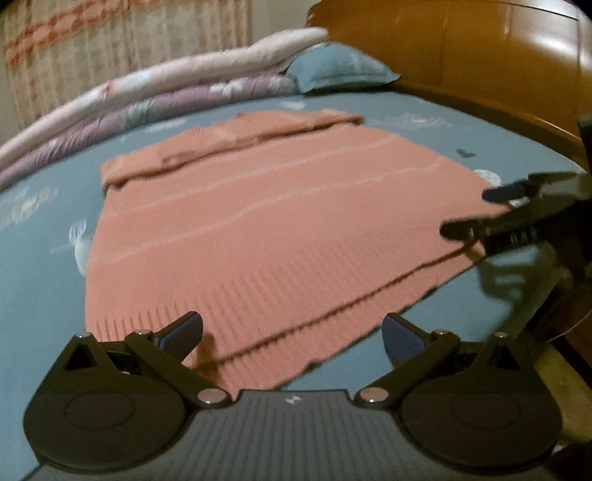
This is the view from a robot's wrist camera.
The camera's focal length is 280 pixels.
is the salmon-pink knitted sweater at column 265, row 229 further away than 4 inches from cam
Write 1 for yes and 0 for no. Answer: 1
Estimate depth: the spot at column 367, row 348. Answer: Approximately 5.7 inches.
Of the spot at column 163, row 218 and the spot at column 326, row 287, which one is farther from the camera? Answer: The spot at column 163, row 218.
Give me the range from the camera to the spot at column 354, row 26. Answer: Approximately 39.7 inches.
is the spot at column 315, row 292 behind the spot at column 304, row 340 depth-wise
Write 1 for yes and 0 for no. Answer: 1
